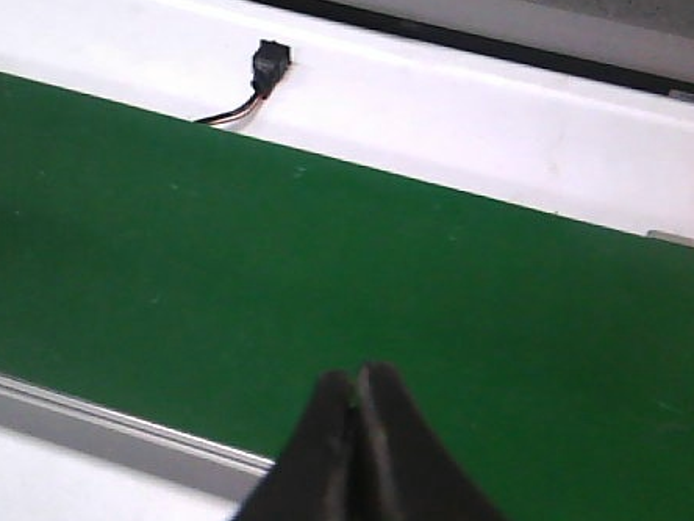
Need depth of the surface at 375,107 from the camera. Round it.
48 cm
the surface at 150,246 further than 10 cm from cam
yes
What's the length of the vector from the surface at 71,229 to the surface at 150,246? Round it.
4 cm
